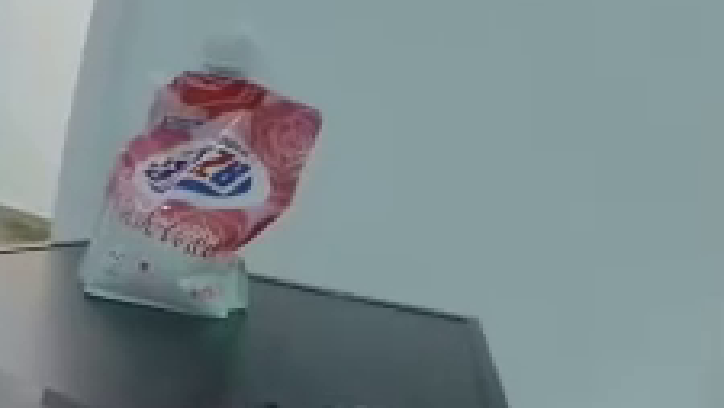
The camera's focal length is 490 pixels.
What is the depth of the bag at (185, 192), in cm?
55.6
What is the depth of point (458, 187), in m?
0.914
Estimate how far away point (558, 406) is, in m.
0.835
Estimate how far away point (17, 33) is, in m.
1.680
